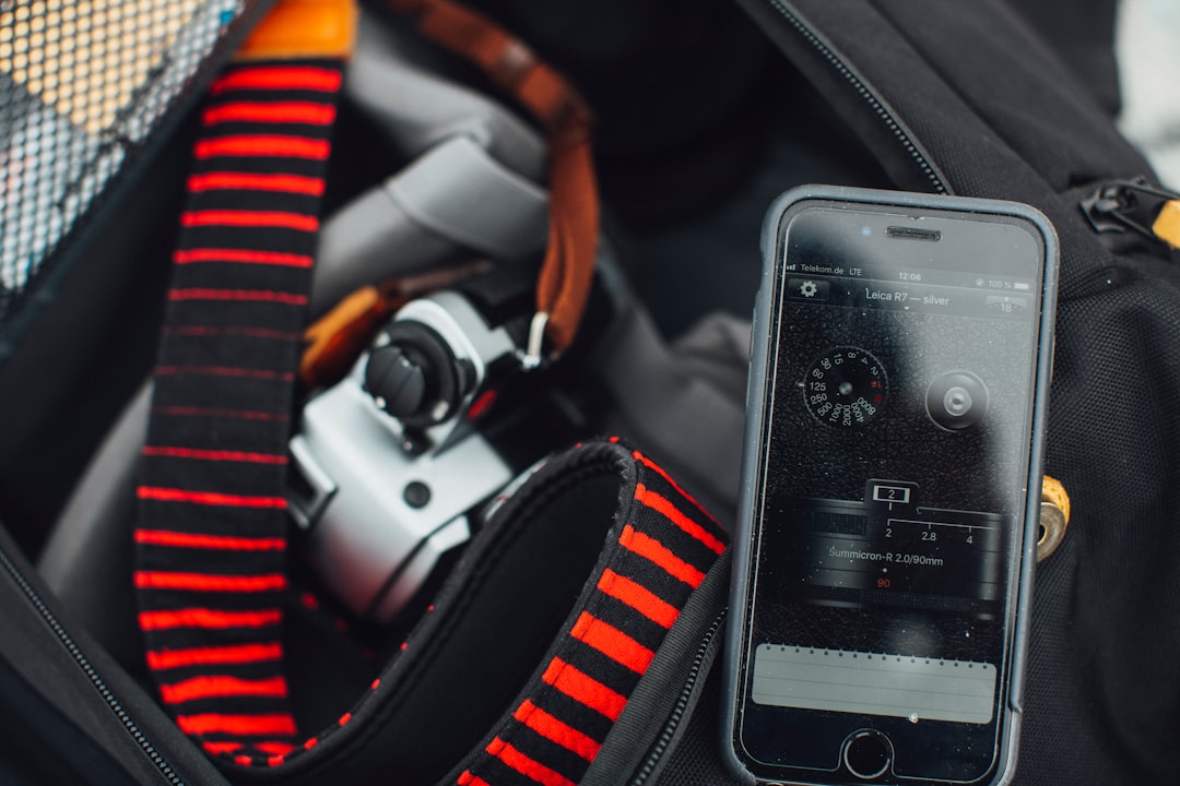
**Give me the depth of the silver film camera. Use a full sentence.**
The silver film camera is at a depth of 366 mm.

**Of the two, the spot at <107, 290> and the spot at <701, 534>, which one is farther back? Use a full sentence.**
In terms of distance to the camera, between the spot at <107, 290> and the spot at <701, 534> the larger belongs to the spot at <107, 290>.

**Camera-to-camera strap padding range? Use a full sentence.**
The camera sees the camera strap padding at a depth of 369 mm.

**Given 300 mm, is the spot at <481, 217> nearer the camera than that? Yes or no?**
No.

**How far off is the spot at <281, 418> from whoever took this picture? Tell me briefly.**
The spot at <281, 418> is at a depth of 368 mm.

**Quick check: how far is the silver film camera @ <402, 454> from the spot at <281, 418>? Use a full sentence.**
The vector from the silver film camera @ <402, 454> to the spot at <281, 418> has a length of 35 mm.

